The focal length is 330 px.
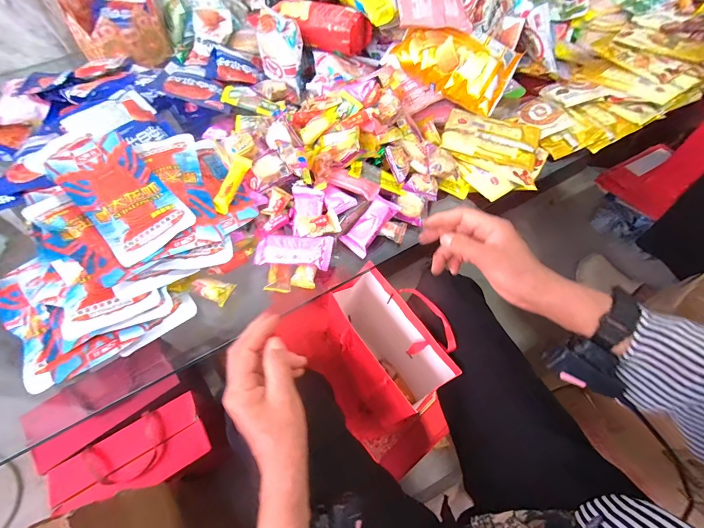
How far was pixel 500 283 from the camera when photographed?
0.346 meters

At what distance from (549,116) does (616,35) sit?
26.5 cm

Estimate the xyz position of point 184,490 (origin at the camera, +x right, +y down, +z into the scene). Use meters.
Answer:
(-0.305, 0.412, 0.599)

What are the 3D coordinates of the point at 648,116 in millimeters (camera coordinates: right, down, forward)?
(492, -245, 545)

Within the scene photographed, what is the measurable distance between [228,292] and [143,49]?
1.871 feet

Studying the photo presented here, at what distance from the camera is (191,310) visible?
0.418 m

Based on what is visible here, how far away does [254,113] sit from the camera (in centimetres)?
53.6

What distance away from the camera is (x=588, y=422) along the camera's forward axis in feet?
1.859

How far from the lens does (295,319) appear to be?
2.180 ft

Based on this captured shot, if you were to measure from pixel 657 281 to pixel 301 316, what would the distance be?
981mm

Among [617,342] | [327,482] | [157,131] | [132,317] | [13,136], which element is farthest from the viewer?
[13,136]

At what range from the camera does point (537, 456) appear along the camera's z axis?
1.311 ft

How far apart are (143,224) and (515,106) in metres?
0.612

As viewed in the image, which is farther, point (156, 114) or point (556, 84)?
point (556, 84)

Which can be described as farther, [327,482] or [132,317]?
[327,482]

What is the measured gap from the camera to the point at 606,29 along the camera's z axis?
0.644 meters

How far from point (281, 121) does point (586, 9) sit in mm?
693

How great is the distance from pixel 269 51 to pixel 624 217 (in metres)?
0.968

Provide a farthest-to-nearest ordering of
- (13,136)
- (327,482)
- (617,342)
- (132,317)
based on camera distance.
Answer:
1. (13,136)
2. (327,482)
3. (132,317)
4. (617,342)

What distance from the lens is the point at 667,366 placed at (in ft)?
0.977

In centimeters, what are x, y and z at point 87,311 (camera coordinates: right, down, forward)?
(-30.3, 5.4, 37.5)

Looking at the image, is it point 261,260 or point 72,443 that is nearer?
point 261,260

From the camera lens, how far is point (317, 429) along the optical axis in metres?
0.463
